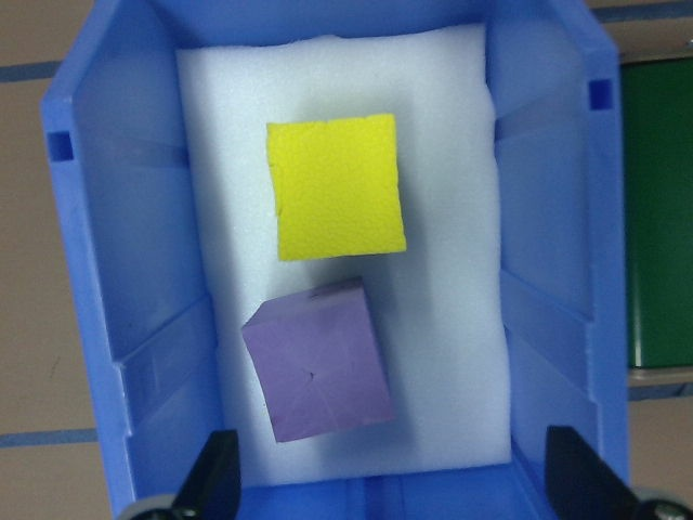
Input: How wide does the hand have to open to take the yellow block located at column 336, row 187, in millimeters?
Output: approximately 54 millimeters
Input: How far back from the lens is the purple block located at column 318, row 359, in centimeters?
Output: approximately 24 centimeters
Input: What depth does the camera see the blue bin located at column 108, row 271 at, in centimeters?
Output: approximately 19 centimeters
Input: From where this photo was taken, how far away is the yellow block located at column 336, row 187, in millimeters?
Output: approximately 219 millimeters
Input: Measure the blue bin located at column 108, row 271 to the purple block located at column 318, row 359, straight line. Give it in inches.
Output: approximately 4 inches
